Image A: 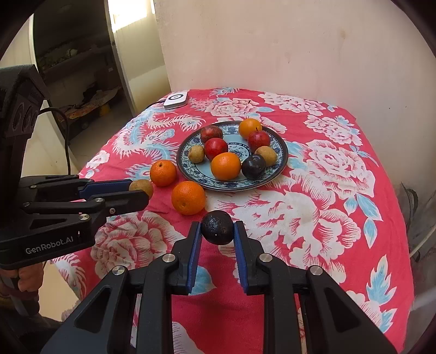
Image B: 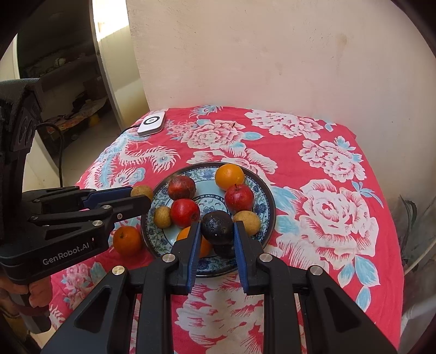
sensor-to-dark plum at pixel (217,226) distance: 11.2 centimetres
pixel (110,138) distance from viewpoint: 169.0 centimetres
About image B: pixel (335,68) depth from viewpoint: 23.5 centimetres
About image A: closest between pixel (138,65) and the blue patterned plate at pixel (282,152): the blue patterned plate at pixel (282,152)
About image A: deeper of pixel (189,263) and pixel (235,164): pixel (235,164)
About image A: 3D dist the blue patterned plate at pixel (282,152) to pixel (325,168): 6.7 centimetres
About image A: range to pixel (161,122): 33.7 centimetres
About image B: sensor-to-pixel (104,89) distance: 203.2 centimetres
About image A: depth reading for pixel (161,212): 17.8 centimetres
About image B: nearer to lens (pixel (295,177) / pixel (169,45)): pixel (295,177)
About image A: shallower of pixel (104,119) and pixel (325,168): pixel (325,168)
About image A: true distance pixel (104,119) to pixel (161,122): 265.4 centimetres
